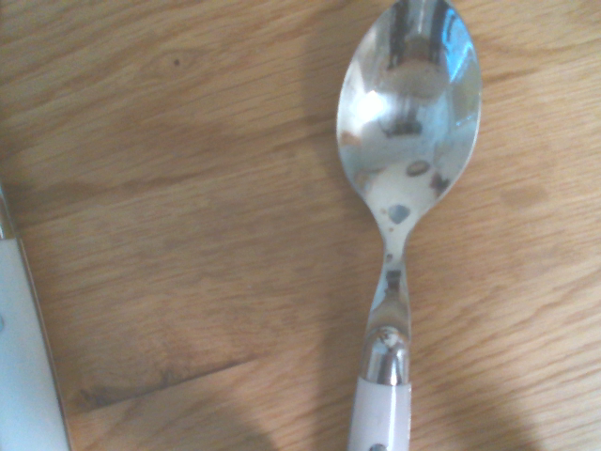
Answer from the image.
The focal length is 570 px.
distance from camera to the spoon at x=408, y=123 (mm):
142
depth to the spot at pixel x=513, y=348 (mm):
155
measured depth of the spot at pixel x=172, y=383 (mm):
154
viewer distance to the spot at pixel x=73, y=234 (mm):
154
distance camera to the spot at pixel x=39, y=14 (mm):
152
